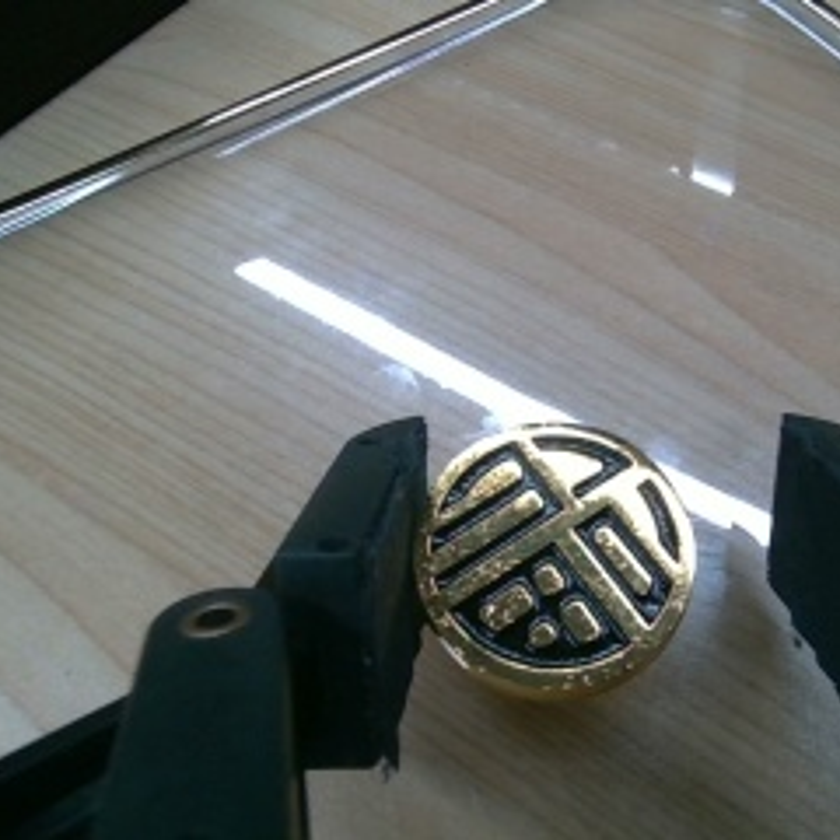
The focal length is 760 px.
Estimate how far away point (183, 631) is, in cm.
6.1
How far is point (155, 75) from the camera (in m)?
0.172
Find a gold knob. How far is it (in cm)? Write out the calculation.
Location: (558, 533)
Endpoints: (418, 561), (694, 561)
Size in pixels = 694 - 418 = 276 px
True size ≈ 2.8 cm
Depth = focal length × true size / size in pixels = 760 × 2.8 / 276 = 7.7 cm
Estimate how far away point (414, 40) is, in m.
0.177
